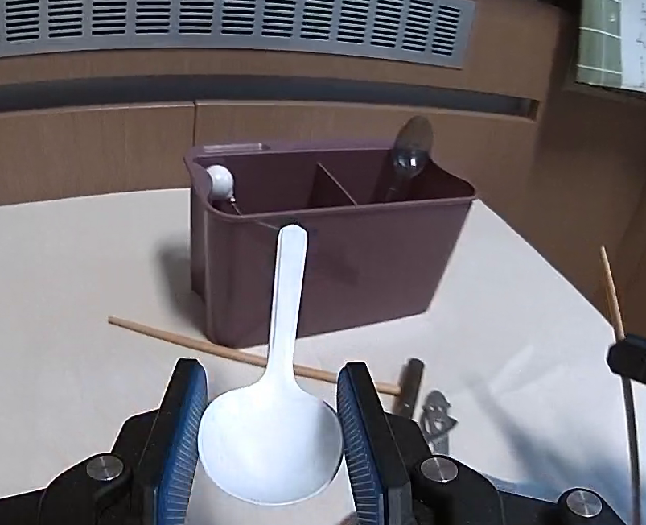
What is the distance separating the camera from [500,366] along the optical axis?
0.35m

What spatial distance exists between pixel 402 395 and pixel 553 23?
19.74 inches

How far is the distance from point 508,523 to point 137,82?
43.4 centimetres

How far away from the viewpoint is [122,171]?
434 mm

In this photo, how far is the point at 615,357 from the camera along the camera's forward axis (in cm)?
21.9

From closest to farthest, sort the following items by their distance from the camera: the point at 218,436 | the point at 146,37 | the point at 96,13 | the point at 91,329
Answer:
the point at 218,436, the point at 91,329, the point at 96,13, the point at 146,37

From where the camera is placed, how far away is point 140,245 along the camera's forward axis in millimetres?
389

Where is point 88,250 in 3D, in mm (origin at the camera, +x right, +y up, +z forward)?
(-188, 8, 369)

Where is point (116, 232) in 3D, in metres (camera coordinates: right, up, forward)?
(-0.175, 0.025, 0.395)

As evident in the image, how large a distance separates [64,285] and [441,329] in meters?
0.29

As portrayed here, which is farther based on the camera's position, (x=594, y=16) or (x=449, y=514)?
(x=594, y=16)

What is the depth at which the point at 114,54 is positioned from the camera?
0.37m

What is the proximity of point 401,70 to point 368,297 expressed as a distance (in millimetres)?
272

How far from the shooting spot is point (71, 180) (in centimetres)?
41.7

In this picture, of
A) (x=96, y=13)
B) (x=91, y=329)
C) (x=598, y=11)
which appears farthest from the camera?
(x=598, y=11)

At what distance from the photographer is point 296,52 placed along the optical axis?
1.424ft

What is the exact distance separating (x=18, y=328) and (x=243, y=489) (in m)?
0.25

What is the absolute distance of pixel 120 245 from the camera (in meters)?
0.38

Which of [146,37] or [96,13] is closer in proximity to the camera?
[96,13]

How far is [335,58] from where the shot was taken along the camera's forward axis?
1.486 ft

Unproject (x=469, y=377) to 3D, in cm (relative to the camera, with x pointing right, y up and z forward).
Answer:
(10.5, -8.1, 33.6)

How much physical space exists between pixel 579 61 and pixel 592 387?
1.295 feet

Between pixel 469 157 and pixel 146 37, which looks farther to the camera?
pixel 469 157
